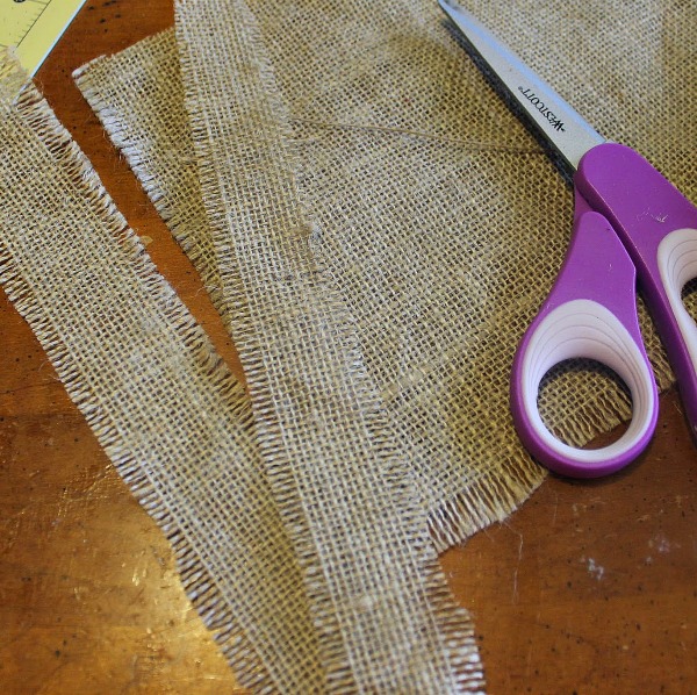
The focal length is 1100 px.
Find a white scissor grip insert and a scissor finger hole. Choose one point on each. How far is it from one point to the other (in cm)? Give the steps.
White scissor grip insert: at (590, 344), depth ~ 32.1 cm
Scissor finger hole: at (584, 402), depth ~ 32.5 cm
Difference in the image plane ~ 1.7 cm
Depth difference = 32.5 - 32.1 = 0.4 cm
Distance = sqrt(difference in the image plane**2 + depth difference**2) = sqrt(1.7**2 + 0.4**2) = 1.7 cm
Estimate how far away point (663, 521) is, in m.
0.315
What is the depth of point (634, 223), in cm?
33.3
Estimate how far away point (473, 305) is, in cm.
33.9
